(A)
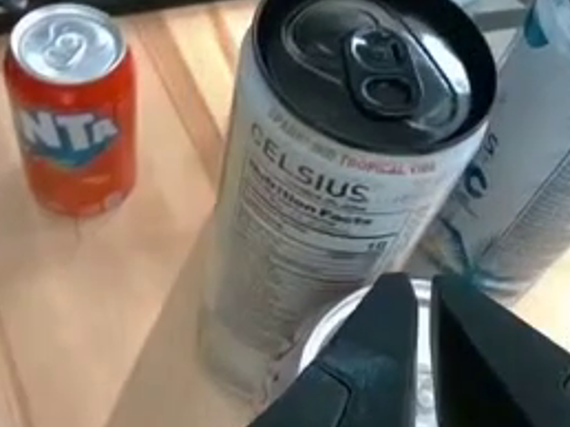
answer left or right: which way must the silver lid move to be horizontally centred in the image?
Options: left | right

right

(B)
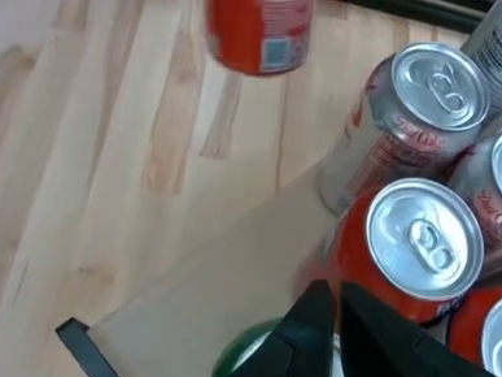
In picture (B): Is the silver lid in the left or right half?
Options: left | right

right

